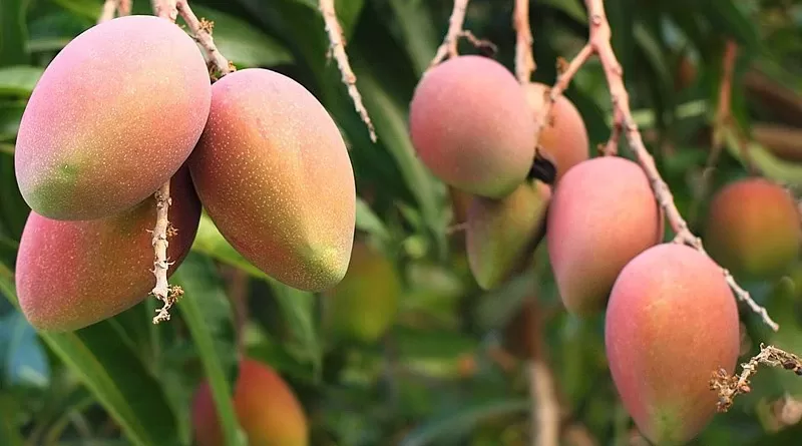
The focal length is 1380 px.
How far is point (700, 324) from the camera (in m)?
0.742
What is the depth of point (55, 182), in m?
0.621
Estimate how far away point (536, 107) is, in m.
0.852
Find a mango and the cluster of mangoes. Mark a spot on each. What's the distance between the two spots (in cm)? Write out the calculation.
Mango: at (277, 178), depth ≈ 65.2 cm
Cluster of mangoes: at (183, 142), depth ≈ 63.5 cm
Offset across the image ≈ 4.4 cm
Depth offset = 65.2 - 63.5 = 1.7 cm
Straight-line distance = sqrt(offset across the image^2 + depth offset^2) = sqrt(4.4^2 + 1.7^2) = 4.7 cm
